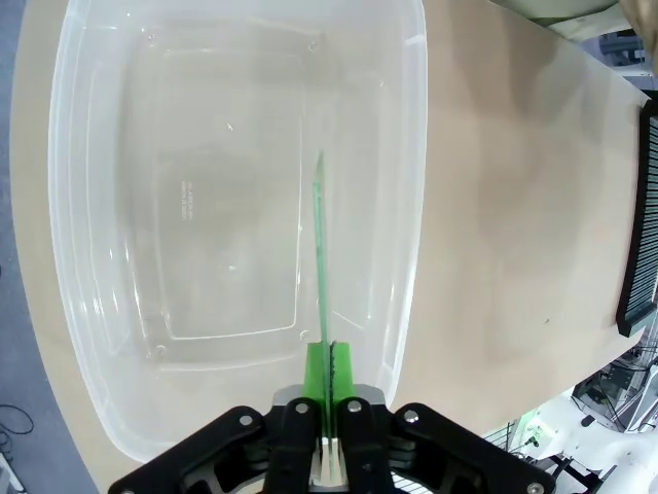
Query: I'd like to know which is nearer the camera: the spot at pixel x=574, y=438 or the spot at pixel x=478, y=456.
Result: the spot at pixel x=478, y=456
Query: Compare the spot at pixel x=94, y=386 with the spot at pixel x=431, y=56: which one is closer to the camera?
Result: the spot at pixel x=94, y=386
Query: What's the range from the camera to the spot at pixel x=484, y=364?
Result: 17.8in
Query: Estimate the distance from the camera to the spot at pixel x=633, y=167.
Result: 20.1in
Query: How much distance separates the camera from the spot at pixel x=569, y=204?
Result: 17.4in
Query: Distance of the spot at pixel x=478, y=456 relative to the spot at pixel x=569, y=204?
Result: 18.9in
Query: What's the spatial distance between the spot at pixel x=574, y=438 and the spot at pixel x=633, y=167?
Result: 25.2in
